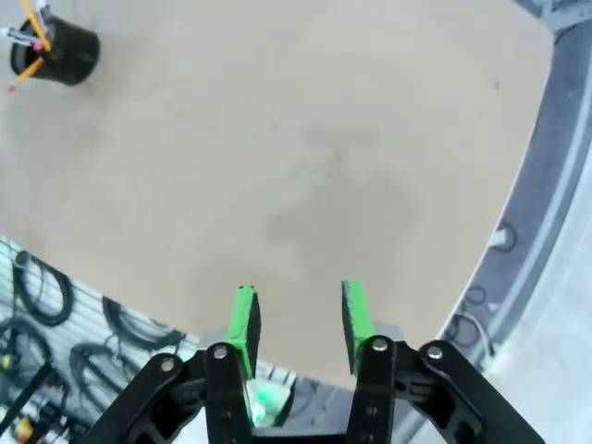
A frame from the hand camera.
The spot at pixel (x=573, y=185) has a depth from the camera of 1.23 m.
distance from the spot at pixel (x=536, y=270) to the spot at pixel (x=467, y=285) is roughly 1.32 m
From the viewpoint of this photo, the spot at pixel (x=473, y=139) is 0.36 m away.
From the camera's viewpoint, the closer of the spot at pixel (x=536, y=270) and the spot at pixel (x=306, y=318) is the spot at pixel (x=306, y=318).
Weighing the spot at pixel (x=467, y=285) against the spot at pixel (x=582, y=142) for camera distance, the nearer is the spot at pixel (x=467, y=285).
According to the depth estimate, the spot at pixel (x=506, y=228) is 1.33 m from the camera.
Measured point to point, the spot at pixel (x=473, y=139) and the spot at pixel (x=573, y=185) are 1.44 m apart.
